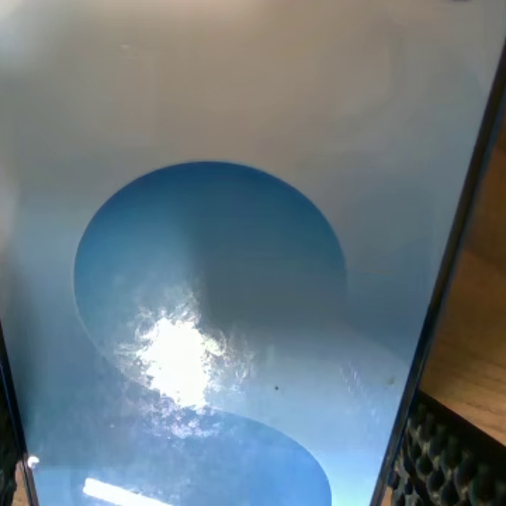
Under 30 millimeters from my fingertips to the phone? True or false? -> false
